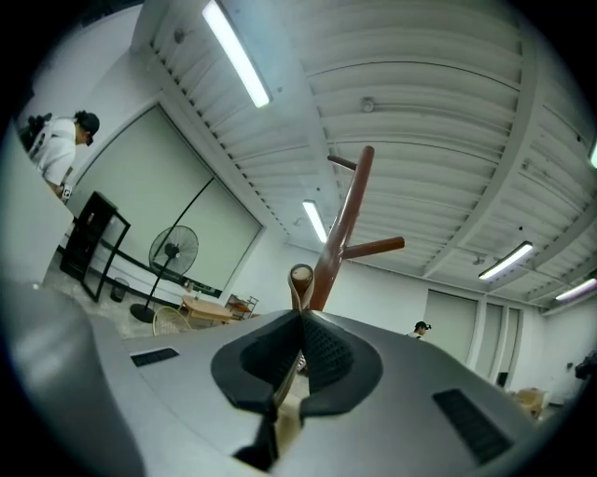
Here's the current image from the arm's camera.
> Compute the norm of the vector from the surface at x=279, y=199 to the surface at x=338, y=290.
approximately 335.3 centimetres
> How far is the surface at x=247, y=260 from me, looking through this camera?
approximately 457.2 centimetres
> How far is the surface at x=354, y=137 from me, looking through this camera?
approximately 170.3 centimetres
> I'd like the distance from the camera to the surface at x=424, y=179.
approximately 165.6 centimetres
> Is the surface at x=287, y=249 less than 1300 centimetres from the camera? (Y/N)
Y
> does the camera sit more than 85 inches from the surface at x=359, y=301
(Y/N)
Y
